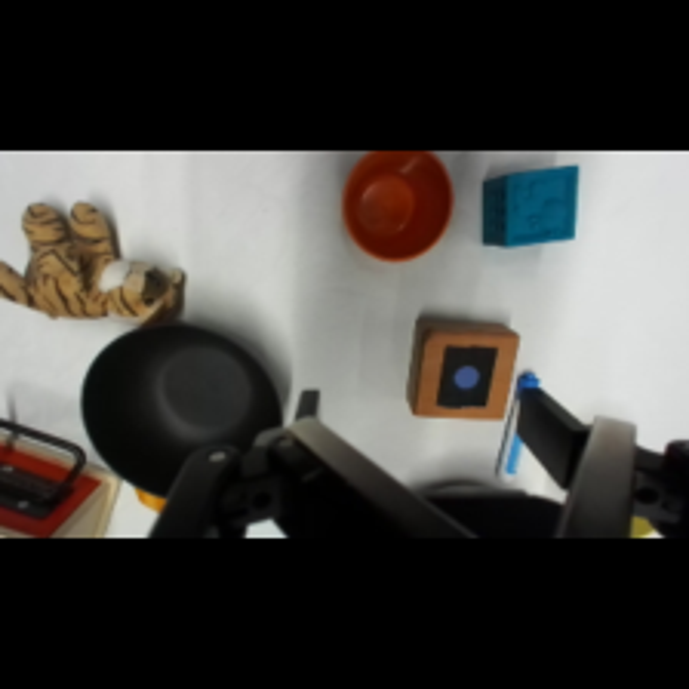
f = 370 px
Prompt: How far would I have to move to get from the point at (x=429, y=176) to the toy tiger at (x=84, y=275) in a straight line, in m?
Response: ~0.287 metres

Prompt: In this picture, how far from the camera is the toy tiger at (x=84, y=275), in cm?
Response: ~30.3 centimetres

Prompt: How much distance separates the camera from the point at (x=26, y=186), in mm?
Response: ~333 millimetres

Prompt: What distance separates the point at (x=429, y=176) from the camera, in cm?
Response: ~28.7 centimetres

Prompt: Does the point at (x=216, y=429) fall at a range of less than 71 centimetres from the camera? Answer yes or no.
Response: yes

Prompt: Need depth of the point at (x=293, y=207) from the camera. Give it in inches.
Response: ~13.3 inches

